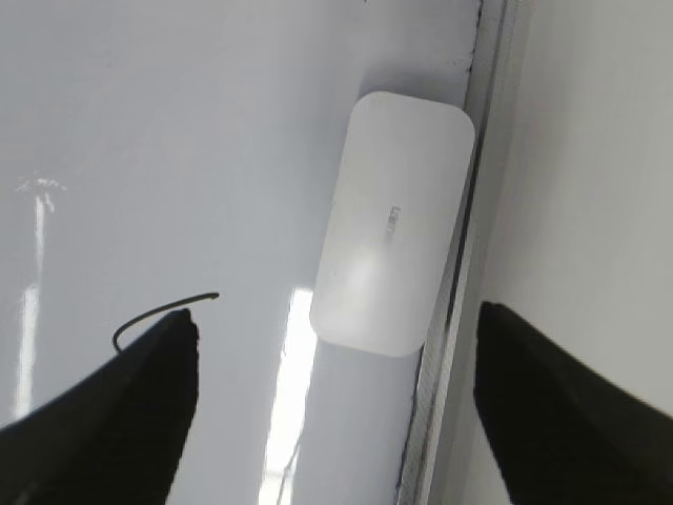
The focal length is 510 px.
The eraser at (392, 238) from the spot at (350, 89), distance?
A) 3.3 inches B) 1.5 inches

A

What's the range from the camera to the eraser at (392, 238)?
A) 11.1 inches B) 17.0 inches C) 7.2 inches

A

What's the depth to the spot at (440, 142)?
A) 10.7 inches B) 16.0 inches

A

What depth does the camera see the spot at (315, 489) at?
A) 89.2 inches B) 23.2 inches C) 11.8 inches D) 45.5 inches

C

